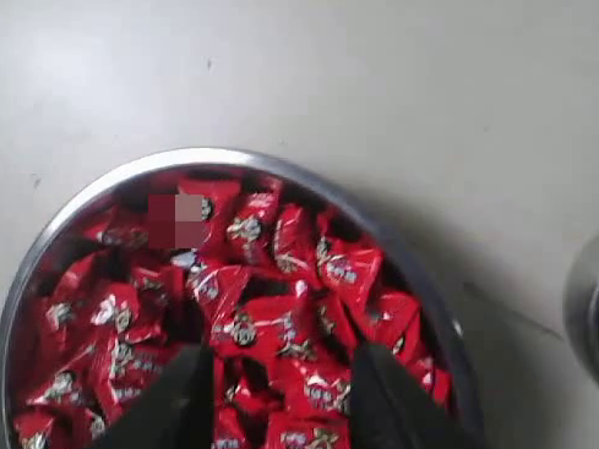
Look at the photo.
**Question:** Kindly provide the distance between pixel (464, 377) and pixel (505, 55). Report lengths in meters.
**Answer:** 0.130 m

**Question:** Pixel (464, 377) is it farther from camera than the bowl at pixel (189, 155)? True or false?
**Answer:** false

**Question:** Depth to the candies at pixel (262, 313), please. Report lengths in meters.
**Answer:** 0.261 m

**Question:** Tell me the distance from the viewpoint to pixel (339, 244). Report lengths in meters.
**Answer:** 0.256 m

**Question:** Find the distance between pixel (148, 263) and the camera. Report lengths in meters.
**Answer:** 0.295 m

